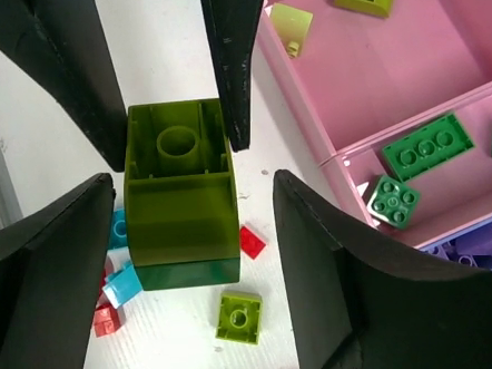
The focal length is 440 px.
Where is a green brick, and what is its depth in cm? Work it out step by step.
Position in the image: (440, 141)
Opposite edges: (390, 166), (463, 129)
Span in pixels = sqrt((463 - 390)^2 + (166 - 129)^2) = 82 px
True span: about 6.4 cm
Distance = focal length * true span / span in pixels = 440 * 6.4 / 82 = 34.3 cm
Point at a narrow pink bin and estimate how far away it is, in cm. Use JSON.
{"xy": [367, 76], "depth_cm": 36.7}
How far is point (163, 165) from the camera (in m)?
0.138
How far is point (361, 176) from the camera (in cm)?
35.3
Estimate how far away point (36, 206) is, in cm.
38.1
